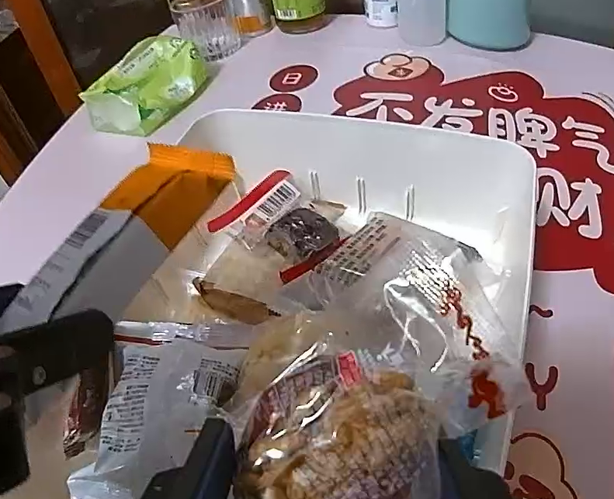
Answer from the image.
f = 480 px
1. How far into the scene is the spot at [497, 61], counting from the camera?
Around 52.2 centimeters
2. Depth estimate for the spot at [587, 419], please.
Around 24.9 centimeters
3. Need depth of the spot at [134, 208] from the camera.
Around 16.6 centimeters
